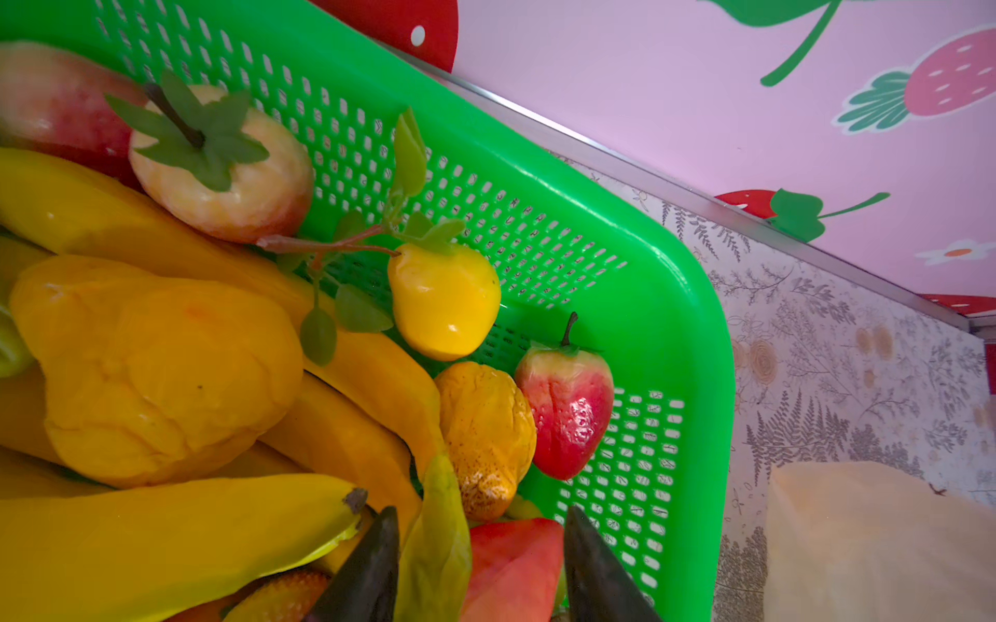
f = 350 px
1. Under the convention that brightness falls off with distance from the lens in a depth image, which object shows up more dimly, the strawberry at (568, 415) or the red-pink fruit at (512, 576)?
the strawberry
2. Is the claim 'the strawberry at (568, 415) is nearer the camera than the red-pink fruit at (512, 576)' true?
no
